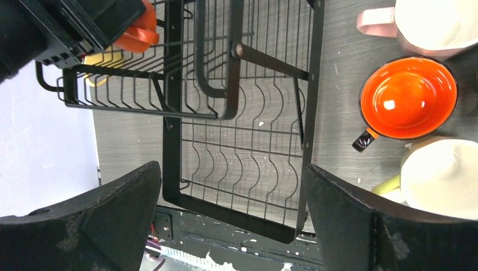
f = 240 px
Which way — right or left — should the gripper move to line up with the pink cup at x=433, y=22?
right

To bring the yellow cup at x=445, y=175 over to the pink cup at x=433, y=22, does the robot need to move it down or up in the image?
up

Moving left or right — which one takes the gripper away from the yellow cup at x=445, y=175?
left

Does the gripper undershoot the yellow cup at x=445, y=175 with its fingertips when it advances 12 cm in its pointing direction? (yes/no)
No.

